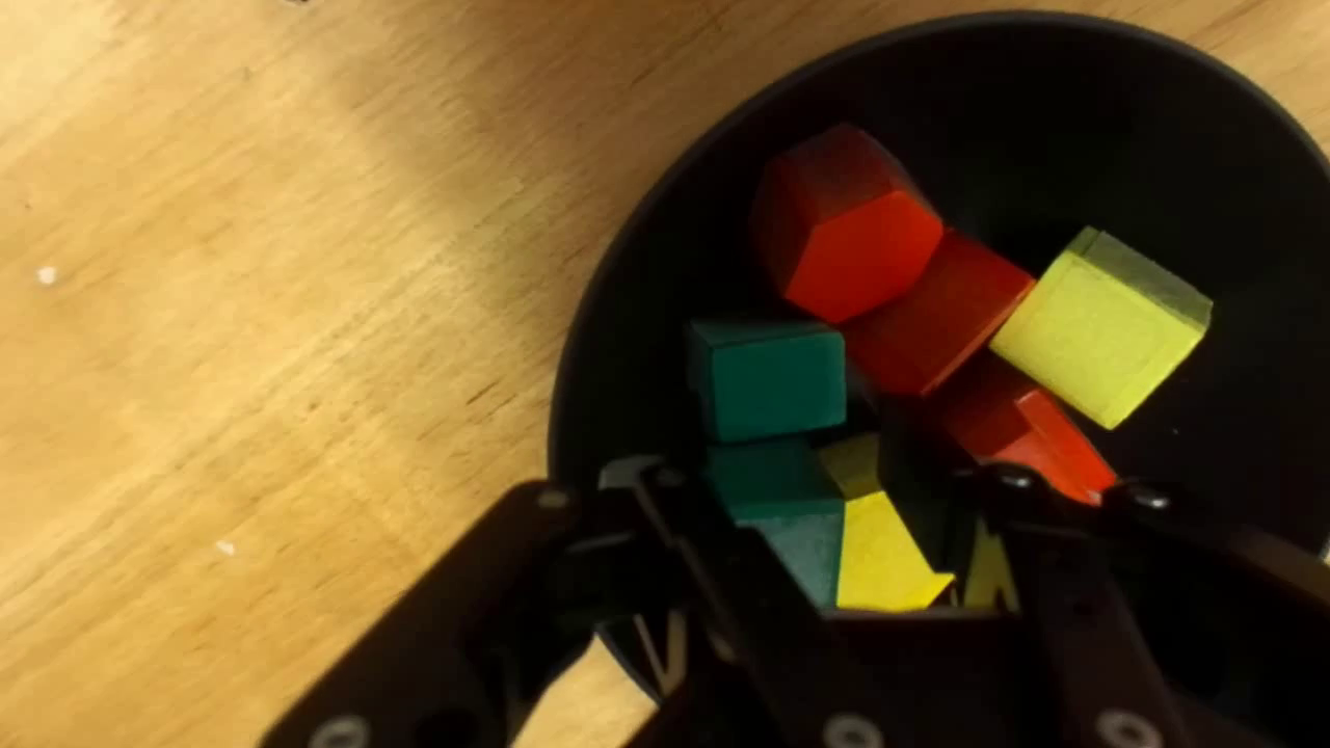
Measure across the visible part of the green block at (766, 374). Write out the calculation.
True size ≈ 2.6 cm
Opposite edges: (766, 323), (766, 435)
Apparent size = 435 - 323 = 112 px
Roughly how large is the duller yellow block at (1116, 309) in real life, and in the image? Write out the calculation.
True size ≈ 3.8 cm
Opposite edges: (1056, 395), (1151, 262)
Apparent size = sqrt((1151 - 1056)^2 + (395 - 262)^2) = 163 px
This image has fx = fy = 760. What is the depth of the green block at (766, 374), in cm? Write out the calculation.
Distance = focal length * true size / apparent size = 760 * 2.6 / 112 = 17.6 cm
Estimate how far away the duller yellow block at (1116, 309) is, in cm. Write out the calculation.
Distance = focal length * true size / apparent size = 760 * 3.8 / 163 = 17.7 cm
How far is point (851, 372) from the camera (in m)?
0.201
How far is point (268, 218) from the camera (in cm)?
19.9
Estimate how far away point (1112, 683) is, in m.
0.074
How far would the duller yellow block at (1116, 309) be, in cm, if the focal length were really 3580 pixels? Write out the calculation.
Distance = focal length * true size / apparent size = 3580 * 3.8 / 163 = 83.5 cm
